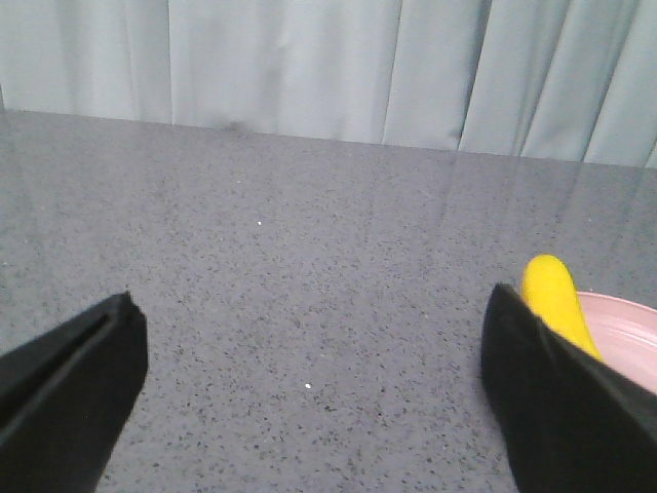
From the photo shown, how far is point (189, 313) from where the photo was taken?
38.8 centimetres

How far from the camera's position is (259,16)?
677 mm

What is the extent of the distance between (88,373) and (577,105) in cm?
78.2

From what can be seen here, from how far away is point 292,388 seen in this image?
33.1cm

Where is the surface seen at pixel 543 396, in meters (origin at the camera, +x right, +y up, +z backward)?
(0.035, -0.029, -0.084)

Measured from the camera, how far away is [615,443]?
68 millimetres

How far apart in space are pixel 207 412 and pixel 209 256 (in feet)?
0.580

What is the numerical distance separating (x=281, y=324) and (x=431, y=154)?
441mm

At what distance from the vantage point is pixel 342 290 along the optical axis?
16.93 inches

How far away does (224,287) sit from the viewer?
1.381 feet

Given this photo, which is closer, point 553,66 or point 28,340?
point 28,340

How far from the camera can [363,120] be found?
743 millimetres

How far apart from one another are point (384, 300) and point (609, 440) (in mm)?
356

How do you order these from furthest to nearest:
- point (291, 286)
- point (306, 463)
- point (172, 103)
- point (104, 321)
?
point (172, 103) → point (291, 286) → point (306, 463) → point (104, 321)

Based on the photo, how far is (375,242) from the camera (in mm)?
505

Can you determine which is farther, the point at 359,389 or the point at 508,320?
the point at 359,389

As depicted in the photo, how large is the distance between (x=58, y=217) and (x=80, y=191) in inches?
2.32

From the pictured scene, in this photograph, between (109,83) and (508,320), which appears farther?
(109,83)

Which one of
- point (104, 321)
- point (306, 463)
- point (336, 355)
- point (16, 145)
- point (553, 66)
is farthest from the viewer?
point (553, 66)

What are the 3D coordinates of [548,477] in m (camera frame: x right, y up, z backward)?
(0.035, -0.040, -0.081)

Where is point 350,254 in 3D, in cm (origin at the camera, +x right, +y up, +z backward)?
(2.0, -2.9, -48.2)

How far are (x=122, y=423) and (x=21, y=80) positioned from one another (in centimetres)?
80.2

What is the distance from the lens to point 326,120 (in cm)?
74.7
